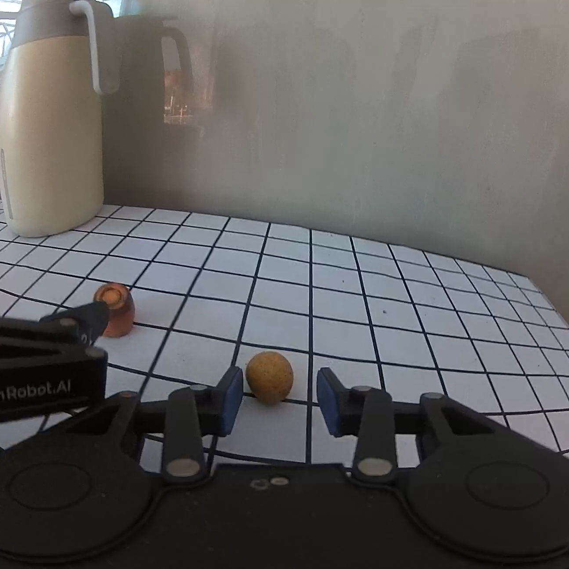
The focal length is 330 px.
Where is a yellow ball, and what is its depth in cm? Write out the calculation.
Location: (268, 376)
Edges: (258, 352), (282, 401)
Apparent span = √((282 − 258)² + (401 − 352)²) = 55 px
Actual span ≈ 2.9 cm
Distance = focal length × actual span / apparent span = 330 × 2.9 / 55 = 17.4 cm
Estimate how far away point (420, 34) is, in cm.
25.2
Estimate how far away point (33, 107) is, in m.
0.20
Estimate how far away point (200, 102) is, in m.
0.32
